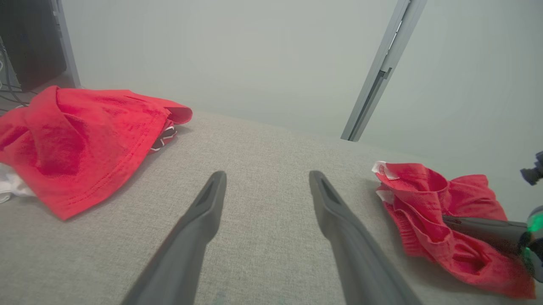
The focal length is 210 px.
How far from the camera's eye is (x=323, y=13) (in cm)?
57.1

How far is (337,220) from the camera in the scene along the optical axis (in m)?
0.07

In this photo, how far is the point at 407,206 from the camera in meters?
0.22

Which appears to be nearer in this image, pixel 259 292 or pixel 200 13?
pixel 259 292

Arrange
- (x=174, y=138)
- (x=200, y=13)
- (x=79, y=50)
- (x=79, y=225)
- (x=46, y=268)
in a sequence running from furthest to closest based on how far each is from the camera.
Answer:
1. (x=79, y=50)
2. (x=200, y=13)
3. (x=174, y=138)
4. (x=79, y=225)
5. (x=46, y=268)

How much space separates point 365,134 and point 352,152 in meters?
0.40

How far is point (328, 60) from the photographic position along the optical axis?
2.076ft

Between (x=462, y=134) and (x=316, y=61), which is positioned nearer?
(x=316, y=61)

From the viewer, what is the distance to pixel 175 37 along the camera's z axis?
0.63 metres

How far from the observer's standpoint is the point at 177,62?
0.67m

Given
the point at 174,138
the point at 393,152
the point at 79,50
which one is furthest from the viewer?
the point at 79,50

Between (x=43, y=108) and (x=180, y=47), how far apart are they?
1.777 feet

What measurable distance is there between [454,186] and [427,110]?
552 mm

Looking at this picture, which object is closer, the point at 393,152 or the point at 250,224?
the point at 250,224

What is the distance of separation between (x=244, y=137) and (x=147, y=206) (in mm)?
191

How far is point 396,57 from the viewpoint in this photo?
617 millimetres

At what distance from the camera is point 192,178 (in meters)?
0.25

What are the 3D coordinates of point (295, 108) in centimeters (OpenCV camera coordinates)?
(8.5, -13.3, 71.6)

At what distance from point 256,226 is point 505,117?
3.113 ft

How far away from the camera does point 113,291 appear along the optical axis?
5.76 inches

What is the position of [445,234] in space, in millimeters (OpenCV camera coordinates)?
(160, 80, 187)

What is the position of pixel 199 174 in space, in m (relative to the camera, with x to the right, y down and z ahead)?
(-0.087, 0.033, 0.256)

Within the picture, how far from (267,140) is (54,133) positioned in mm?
268
